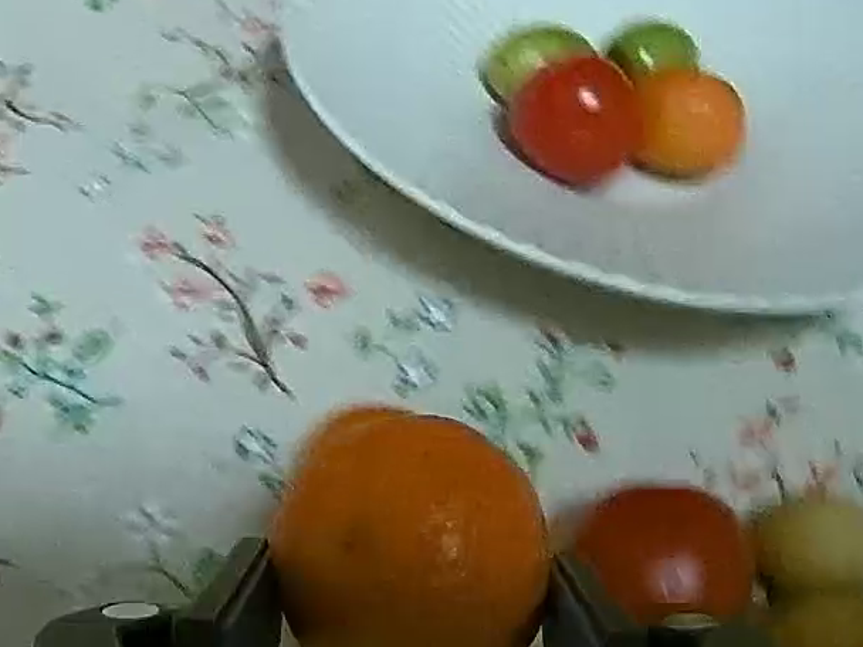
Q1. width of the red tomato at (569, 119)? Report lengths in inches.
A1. ~1.4 inches

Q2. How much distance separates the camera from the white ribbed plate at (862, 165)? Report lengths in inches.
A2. ~12.0 inches

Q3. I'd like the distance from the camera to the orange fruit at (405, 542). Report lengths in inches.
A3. ~5.5 inches

